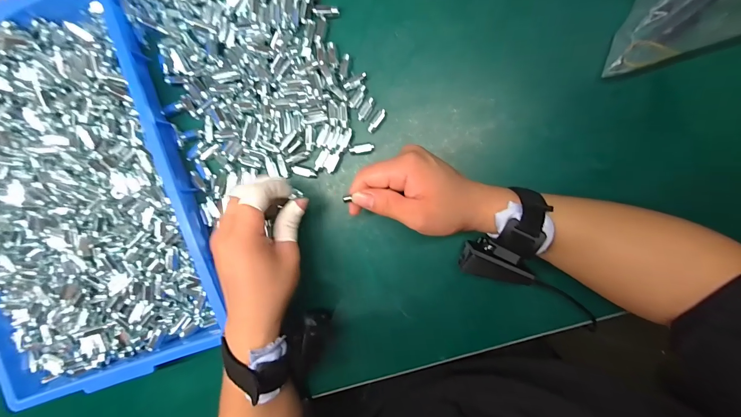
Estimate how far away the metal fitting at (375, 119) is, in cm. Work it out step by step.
Edge pixels: (384, 109), (369, 132)
Physical span: about 3.1 cm
Span in the image = sqrt((384 - 369)^2 + (132 - 109)^2) = 27 px
Focal length: about 330 px
Distance = focal length * physical span / span in the image = 330 * 3.1 / 27 = 37.9 cm
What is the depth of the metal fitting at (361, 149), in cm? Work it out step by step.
Edge pixels: (349, 151), (374, 146)
Physical span: about 2.9 cm
Span in the image = sqrt((374 - 349)^2 + (151 - 146)^2) = 25 px
Distance = focal length * physical span / span in the image = 330 * 2.9 / 25 = 38.3 cm
